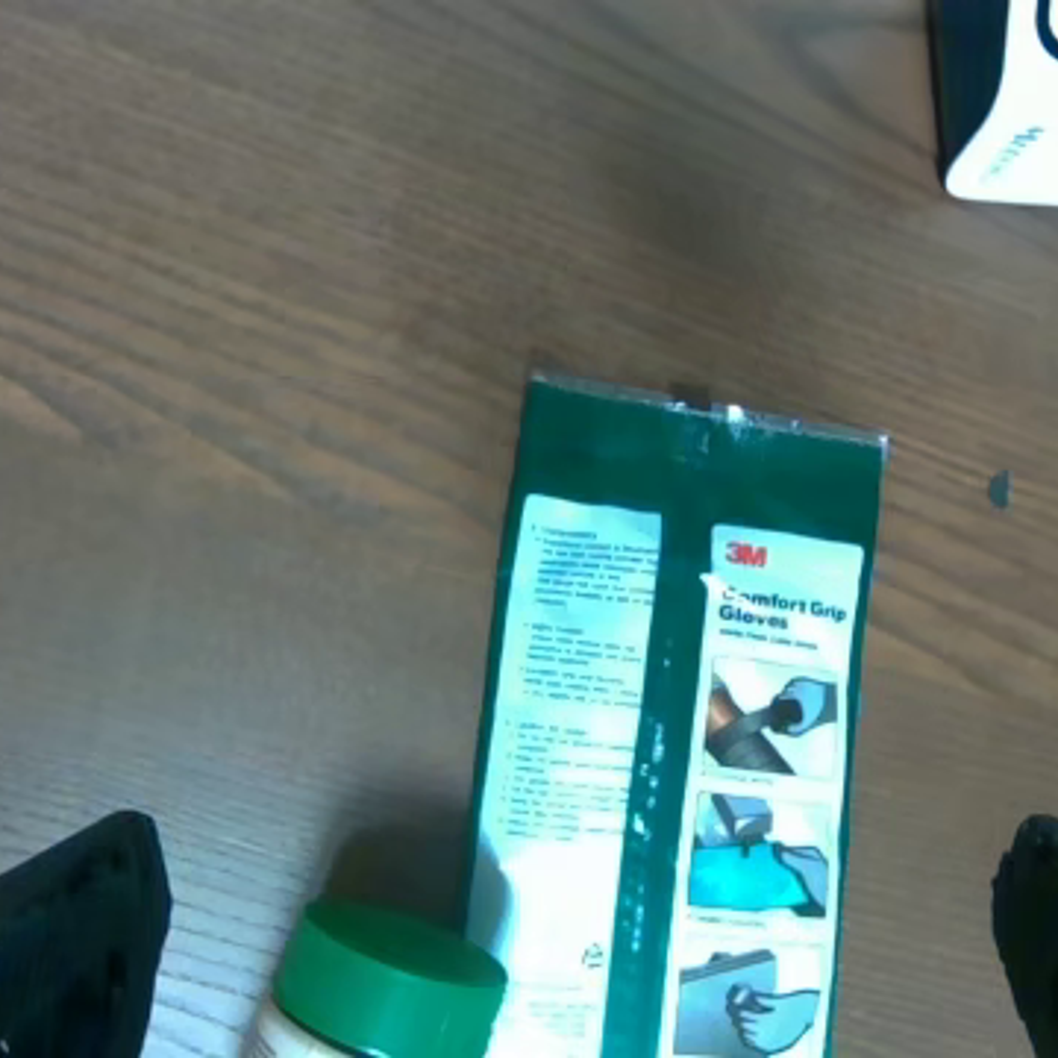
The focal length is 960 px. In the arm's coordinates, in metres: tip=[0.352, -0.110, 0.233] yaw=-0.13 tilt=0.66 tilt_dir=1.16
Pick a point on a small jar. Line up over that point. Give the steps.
Small jar: at (386, 985)
Spot straight below the gripper: (420, 745)
Gap right in the image ≈ -0.010 m
Gap up in the image ≈ -0.060 m
Image right, in the arm's axes = (cos(yaw), sin(yaw)) = (cos(-0.13), sin(-0.13)) = (0.992, -0.130)
Image up, in the arm's axes = (-sin(yaw), cos(yaw)) = (0.130, 0.992)
Move = gap right · image right + gap up · image up = -0.010 · (0.992, -0.130) + (-0.060) · (0.130, 0.992) = (-0.018, -0.058) m
Goal = tip + move = (0.352, -0.110) + (-0.018, -0.058) = (0.334, -0.168) m
Distance to move = √((-0.018)² + (-0.058)²) = 0.061 m
Lined up already (within 0.02 m)? 0.061 ≥ 0.02, so no
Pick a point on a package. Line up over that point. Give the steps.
Package: at (695, 512)
Spot straight below the gripper: (420, 745)
Gap right in the image ≈ 0.096 m
Gap up in the image ≈ 0.085 m
Image right, in the arm's axes = (cos(yaw), sin(yaw)) = (cos(-0.13), sin(-0.13)) = (0.992, -0.130)
Image up, in the arm's axes = (-sin(yaw), cos(yaw)) = (0.130, 0.992)
Move = gap right · image right + gap up · image up = 0.096 · (0.992, -0.130) + 0.085 · (0.130, 0.992) = (0.106, 0.072) m
Goal = tip + move = (0.352, -0.110) + (0.106, 0.072) = (0.458, -0.038) m
Distance to move = √(0.106² + 0.072²) = 0.128 m
Lined up already (within 0.02 m)? 0.128 ≥ 0.02, so no
